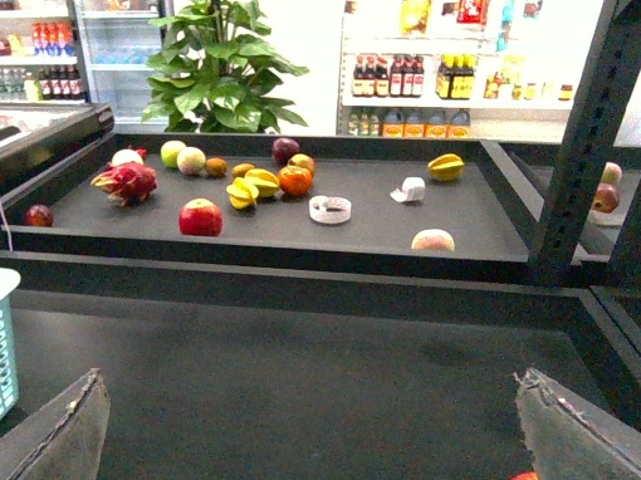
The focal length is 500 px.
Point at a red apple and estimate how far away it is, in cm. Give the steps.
Pixel: (200, 215)
Endpoints: (179, 217), (221, 217)
Size in the image = 221 - 179 = 42 px
Physical size ≈ 9.1 cm
Depth = focal length × physical size / size in the image = 500 × 9.1 / 42 = 108.3 cm
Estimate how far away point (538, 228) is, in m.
0.802
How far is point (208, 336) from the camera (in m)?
0.798
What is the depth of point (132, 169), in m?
1.243
